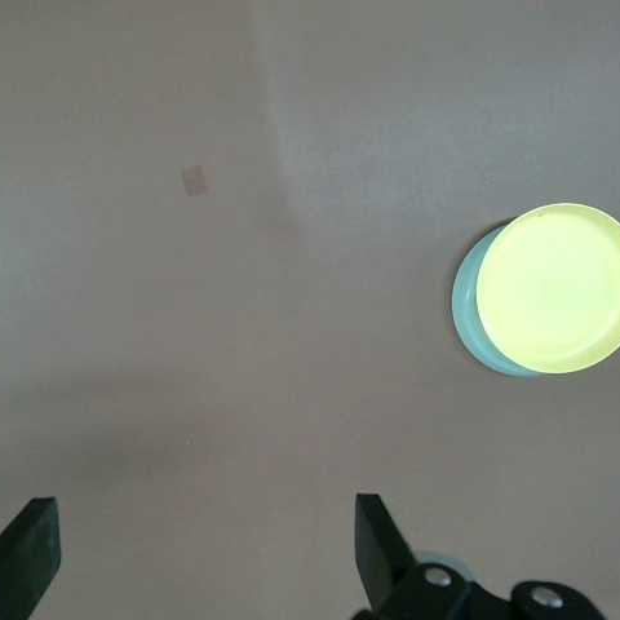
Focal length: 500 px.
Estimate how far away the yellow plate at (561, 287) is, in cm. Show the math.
Actual size ≈ 17.7 cm
Edges: (523, 364), (599, 211)
Size in the image = sqrt((599 - 523)^2 + (364 - 211)^2) = 171 px
Distance from the camera = focal length * actual size / size in the image = 500 * 17.7 / 171 = 51.8 cm
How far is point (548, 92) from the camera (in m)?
0.547
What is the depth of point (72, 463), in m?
0.601
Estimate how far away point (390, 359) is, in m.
0.584
